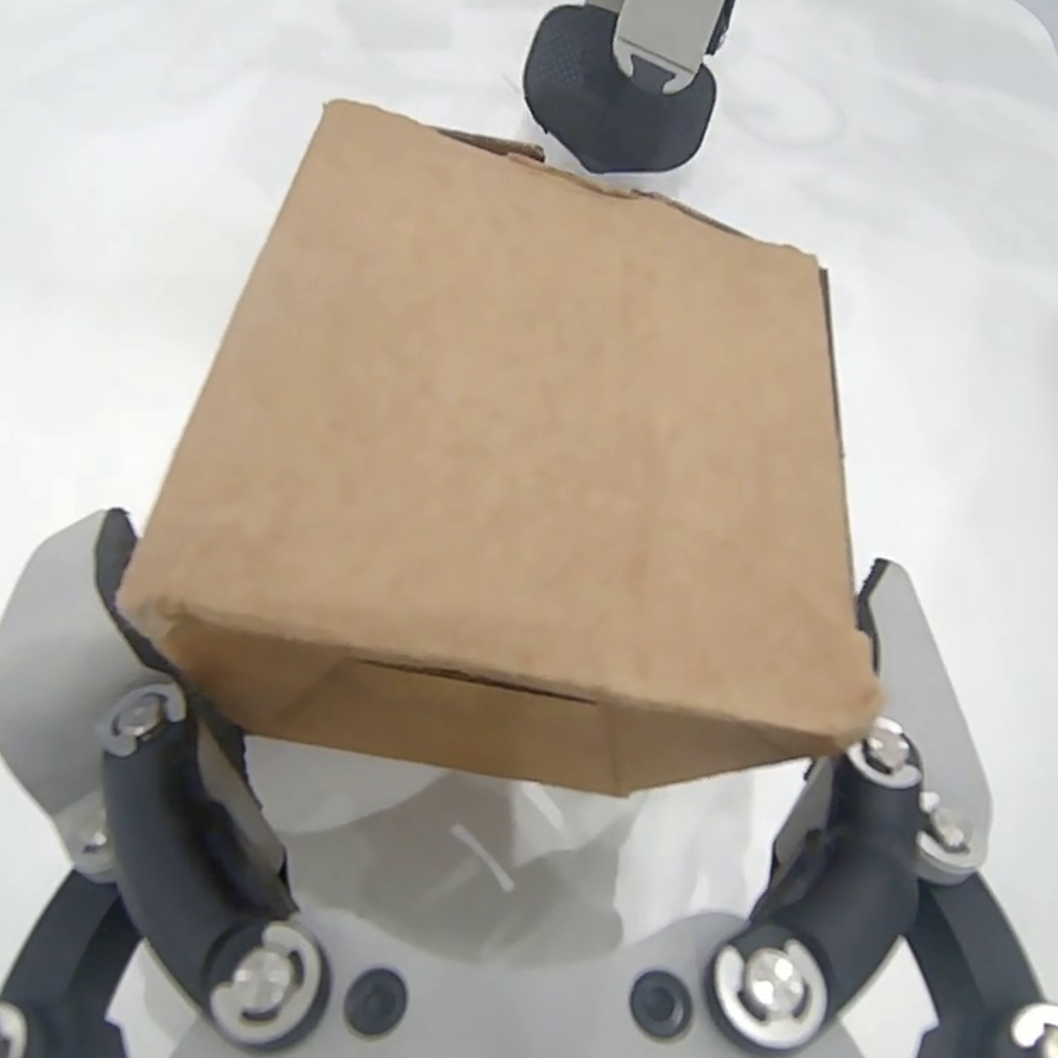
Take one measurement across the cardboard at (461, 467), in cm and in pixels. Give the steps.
Physical size ≈ 8.1 cm
Edges: (213, 371), (852, 618)
Apparent size = √((852 - 213)² + (618 - 371)²) = 685 px
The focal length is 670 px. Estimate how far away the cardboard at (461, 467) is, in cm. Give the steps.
Distance = focal length · physical size / apparent size = 670 · 8.1 / 685 = 7.9 cm
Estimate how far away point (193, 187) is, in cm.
18.4
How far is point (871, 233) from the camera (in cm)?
25.9
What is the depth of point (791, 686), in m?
0.077
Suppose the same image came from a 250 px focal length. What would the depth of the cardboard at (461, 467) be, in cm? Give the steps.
Distance = focal length · physical size / apparent size = 250 · 8.1 / 685 = 3.0 cm
